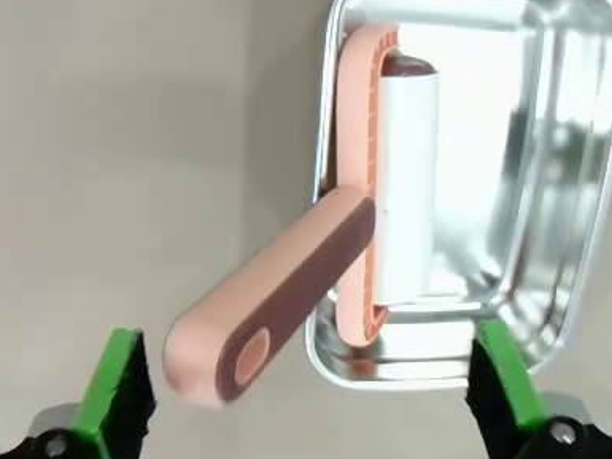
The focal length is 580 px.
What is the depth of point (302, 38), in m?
0.252
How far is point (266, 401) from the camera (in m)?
0.313
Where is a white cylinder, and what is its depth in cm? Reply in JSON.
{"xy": [409, 84], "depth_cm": 21.1}
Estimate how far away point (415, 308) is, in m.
0.295
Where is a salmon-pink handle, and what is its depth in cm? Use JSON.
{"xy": [232, 331], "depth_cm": 13.4}
